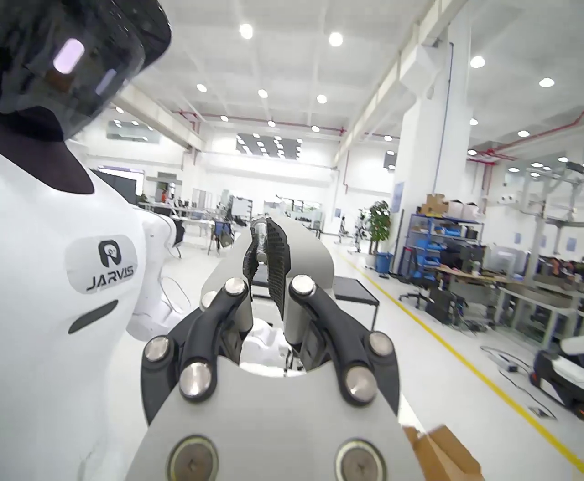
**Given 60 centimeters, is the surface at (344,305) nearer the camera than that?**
no

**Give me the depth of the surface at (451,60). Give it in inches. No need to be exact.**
approximately 134 inches

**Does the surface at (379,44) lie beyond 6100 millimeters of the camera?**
no

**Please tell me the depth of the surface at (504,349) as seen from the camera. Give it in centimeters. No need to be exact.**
approximately 238 centimeters

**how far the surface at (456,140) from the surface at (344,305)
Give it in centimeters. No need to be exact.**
approximately 470 centimeters

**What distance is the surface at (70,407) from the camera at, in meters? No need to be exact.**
approximately 0.25 meters

